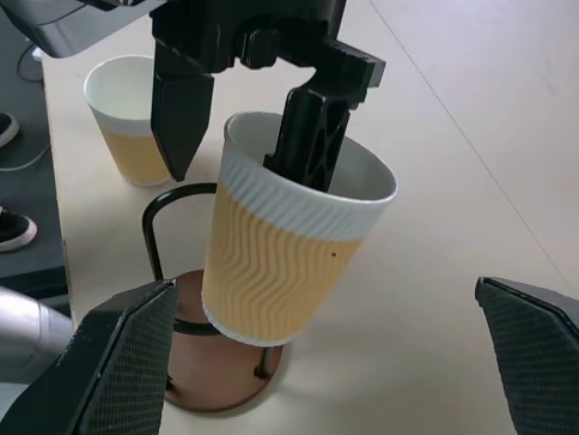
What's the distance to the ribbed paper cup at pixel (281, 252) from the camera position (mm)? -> 186mm
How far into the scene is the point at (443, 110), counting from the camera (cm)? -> 52.7cm
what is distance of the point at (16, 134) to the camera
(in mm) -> 1408mm
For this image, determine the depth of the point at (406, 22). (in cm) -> 61.9cm
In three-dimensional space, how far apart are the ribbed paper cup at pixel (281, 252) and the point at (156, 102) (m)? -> 0.088m
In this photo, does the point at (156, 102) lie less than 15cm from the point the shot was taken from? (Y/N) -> N
